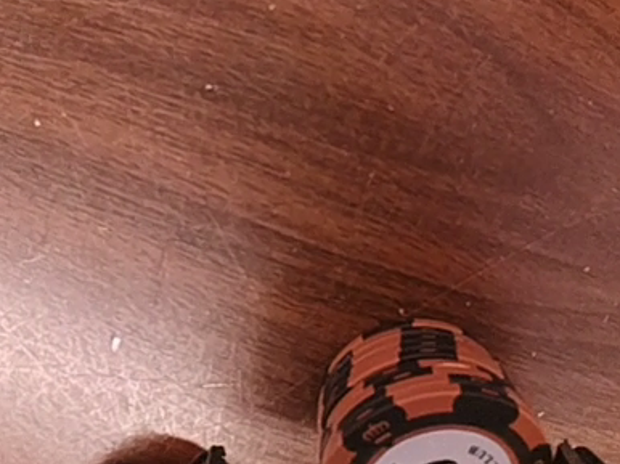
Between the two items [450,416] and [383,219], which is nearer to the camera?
[450,416]

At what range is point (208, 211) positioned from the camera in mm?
105

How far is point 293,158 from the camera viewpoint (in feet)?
0.333

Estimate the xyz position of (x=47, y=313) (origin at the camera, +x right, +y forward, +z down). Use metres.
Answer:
(-0.059, 0.113, 0.019)

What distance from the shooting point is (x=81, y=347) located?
114 mm

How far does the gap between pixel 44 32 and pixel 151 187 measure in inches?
1.57

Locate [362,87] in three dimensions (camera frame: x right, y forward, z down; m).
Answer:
(0.009, 0.098, -0.027)

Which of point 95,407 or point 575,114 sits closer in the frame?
point 575,114

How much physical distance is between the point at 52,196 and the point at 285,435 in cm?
7.1

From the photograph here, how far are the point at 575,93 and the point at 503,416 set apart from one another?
0.063m

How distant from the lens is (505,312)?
10.6 cm

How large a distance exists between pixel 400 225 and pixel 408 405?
36 millimetres

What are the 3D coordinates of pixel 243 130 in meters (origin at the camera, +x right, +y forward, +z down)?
(-0.013, 0.101, -0.019)

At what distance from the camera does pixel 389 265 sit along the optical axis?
0.345ft

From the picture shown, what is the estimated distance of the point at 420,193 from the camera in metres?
0.101

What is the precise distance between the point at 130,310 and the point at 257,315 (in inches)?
1.08

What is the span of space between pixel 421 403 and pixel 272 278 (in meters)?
0.040

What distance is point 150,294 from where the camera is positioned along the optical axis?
11.0 cm

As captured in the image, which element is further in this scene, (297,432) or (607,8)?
(297,432)

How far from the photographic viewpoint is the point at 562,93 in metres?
0.095

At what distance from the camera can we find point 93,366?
115 millimetres
